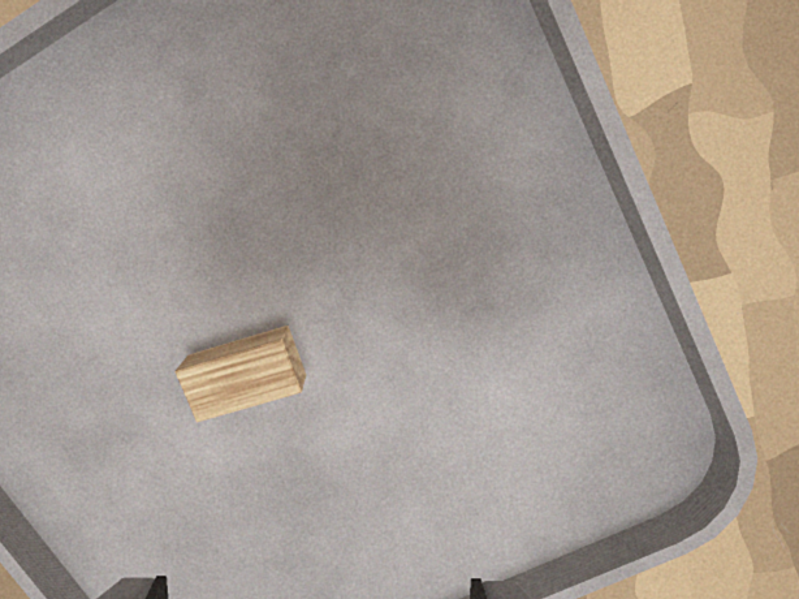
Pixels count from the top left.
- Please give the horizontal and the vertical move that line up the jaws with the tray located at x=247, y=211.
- 1 inch left and 3 inches up, then it's aligned.
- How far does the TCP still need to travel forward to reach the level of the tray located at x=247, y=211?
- Approx. 5 inches.
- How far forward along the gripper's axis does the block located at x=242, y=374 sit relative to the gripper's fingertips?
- 5 inches.
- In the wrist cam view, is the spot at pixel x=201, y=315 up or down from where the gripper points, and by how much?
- 1 inch up relative to the gripper axis.
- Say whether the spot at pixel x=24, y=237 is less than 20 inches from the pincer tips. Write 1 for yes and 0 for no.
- 1
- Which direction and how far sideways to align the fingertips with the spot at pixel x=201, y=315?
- Roughly 2 inches left.
